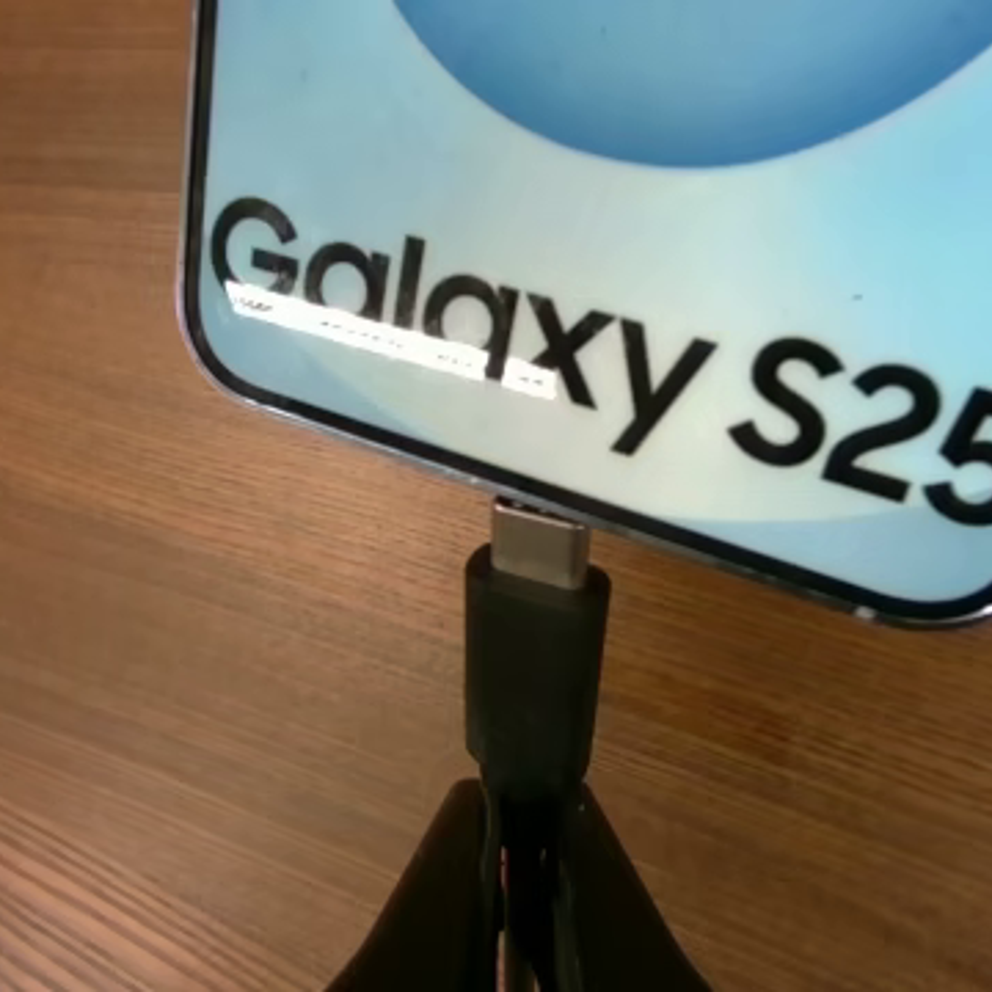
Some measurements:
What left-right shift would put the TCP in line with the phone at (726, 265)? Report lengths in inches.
Right: 0.5in.
